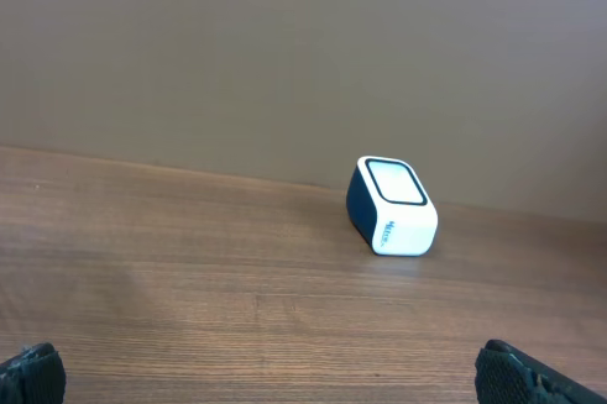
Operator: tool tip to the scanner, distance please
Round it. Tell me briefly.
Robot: 17 in, roughly.
